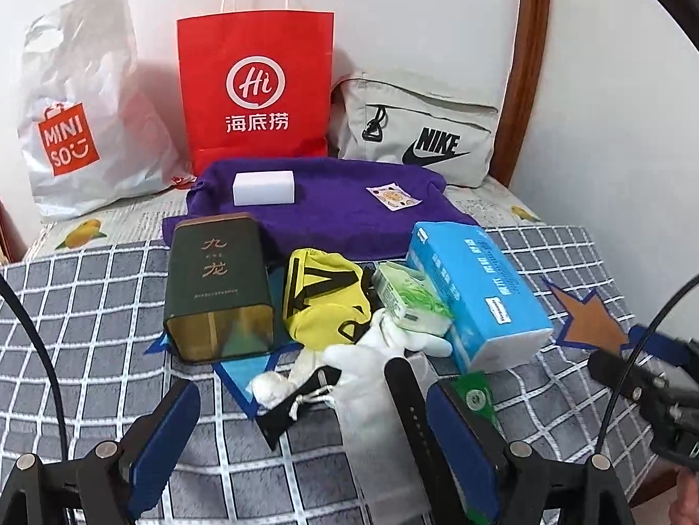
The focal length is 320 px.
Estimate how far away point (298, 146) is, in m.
0.464
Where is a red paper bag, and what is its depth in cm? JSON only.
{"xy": [256, 72], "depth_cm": 36.9}
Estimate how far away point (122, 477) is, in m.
0.060
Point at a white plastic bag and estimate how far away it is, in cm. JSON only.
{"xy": [95, 142], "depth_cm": 31.0}
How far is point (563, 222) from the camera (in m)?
0.556
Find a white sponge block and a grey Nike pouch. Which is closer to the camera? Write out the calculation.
White sponge block: pixel (251, 186), depth ≈ 39.0 cm
Grey Nike pouch: pixel (389, 116), depth ≈ 44.9 cm
Comparison: 39.0 < 44.9
Closer: white sponge block
